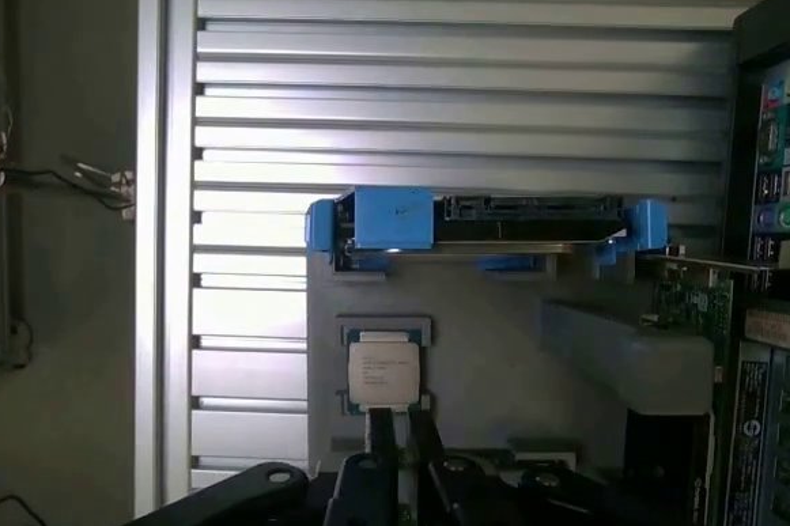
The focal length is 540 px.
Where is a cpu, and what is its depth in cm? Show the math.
Pixel: (382, 370)
Edge pixels: (348, 376), (419, 376)
Span in pixels = 419 − 348 = 71 px
Physical span ≈ 4.2 cm
Distance = focal length × physical span ÷ span in pixels = 540 × 4.2 ÷ 71 = 31.9 cm
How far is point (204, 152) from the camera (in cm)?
33.7
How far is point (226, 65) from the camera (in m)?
0.332
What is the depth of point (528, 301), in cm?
32.8
